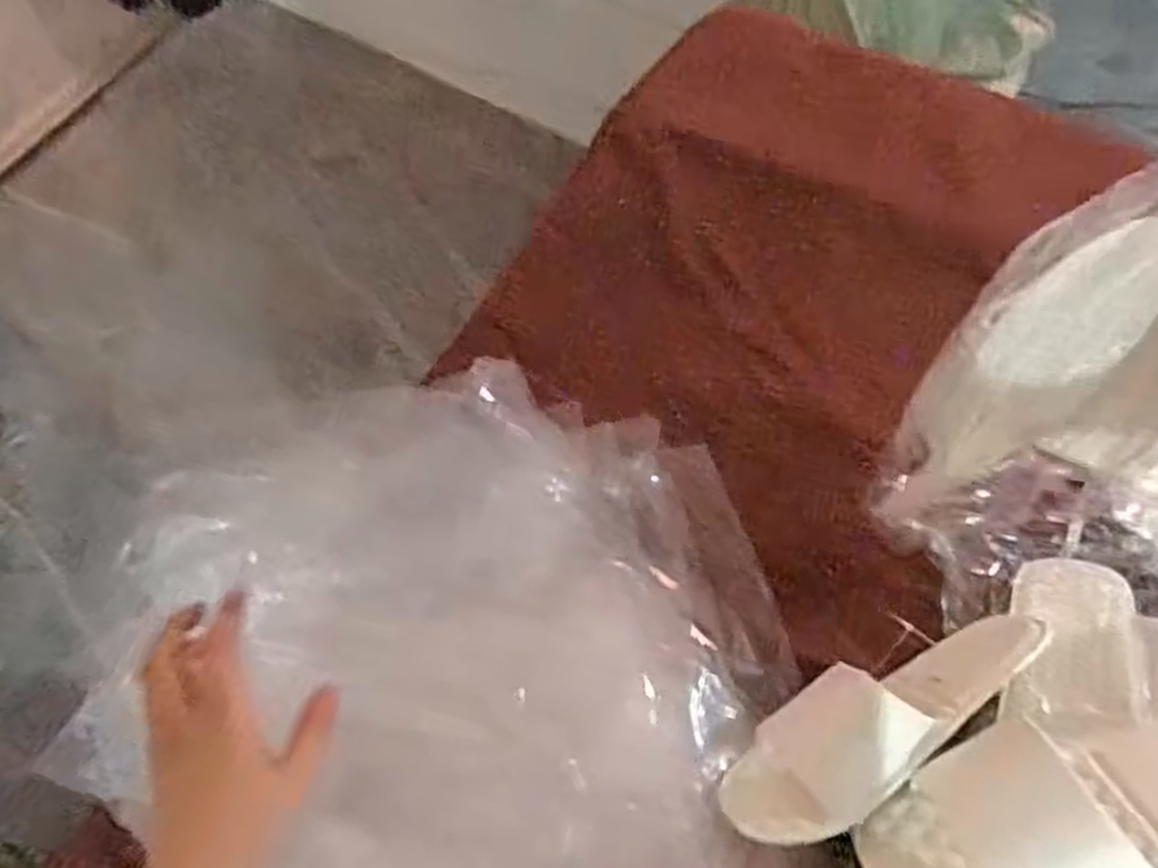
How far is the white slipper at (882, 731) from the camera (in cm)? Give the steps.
Edge pixels: (756, 842), (1000, 615)
Real size across the view ≈ 21.7 cm
Size in the image = sqrt((1000 - 756)^2 + (842 - 615)^2) = 333 px
Focal length ≈ 890 px
Distance = focal length * real size / size in the image = 890 * 21.7 / 333 = 58.0 cm
